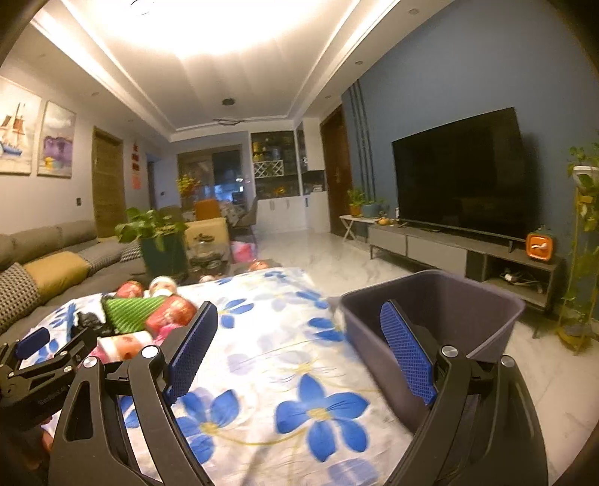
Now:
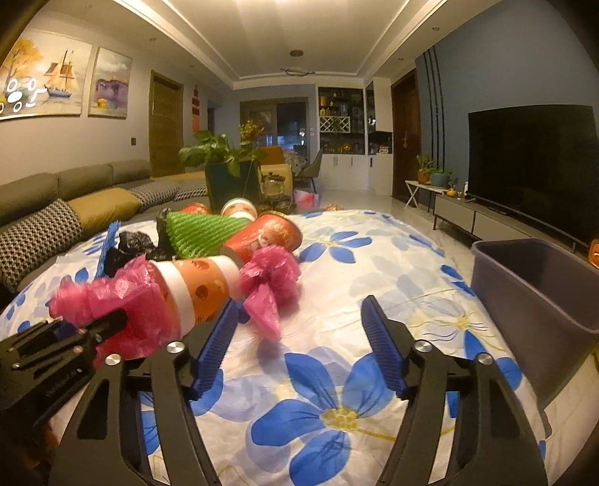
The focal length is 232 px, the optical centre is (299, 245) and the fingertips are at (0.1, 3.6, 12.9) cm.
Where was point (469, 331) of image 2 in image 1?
[307, 375]
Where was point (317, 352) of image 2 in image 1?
[197, 390]
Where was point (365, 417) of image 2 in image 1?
[221, 427]
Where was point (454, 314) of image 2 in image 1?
[297, 362]
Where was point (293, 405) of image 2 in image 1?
[184, 419]
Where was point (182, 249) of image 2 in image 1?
[119, 326]
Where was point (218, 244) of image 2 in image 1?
[143, 320]
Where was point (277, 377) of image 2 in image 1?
[177, 404]
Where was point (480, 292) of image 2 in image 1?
[350, 336]
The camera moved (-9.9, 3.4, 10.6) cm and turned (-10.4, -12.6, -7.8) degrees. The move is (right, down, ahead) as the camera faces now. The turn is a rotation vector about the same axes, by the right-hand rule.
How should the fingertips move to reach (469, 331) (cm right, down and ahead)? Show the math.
Same point in image 1: (307, 375)
Lens distortion: too large to triangulate
Estimated depth ≈ 14.9 cm
Right of the camera ≈ 14.6 cm
Down from the camera ≈ 7.5 cm
From the fingertips = (right, down, depth) − fingertips = (14.6, 7.5, 14.9) − (0.1, 3.6, 12.9) = (14.5, 3.9, 2.0) cm
Between the fingers? no
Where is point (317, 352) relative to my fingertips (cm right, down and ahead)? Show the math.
Same point in image 1: (197, 390)
Lens distortion: too large to triangulate
Estimated depth ≈ 15.8 cm
Right of the camera ≈ 1.4 cm
Down from the camera ≈ 7.9 cm
From the fingertips = (right, down, depth) − fingertips = (1.4, 7.9, 15.8) − (0.1, 3.6, 12.9) = (1.3, 4.3, 2.9) cm
Between the fingers? no
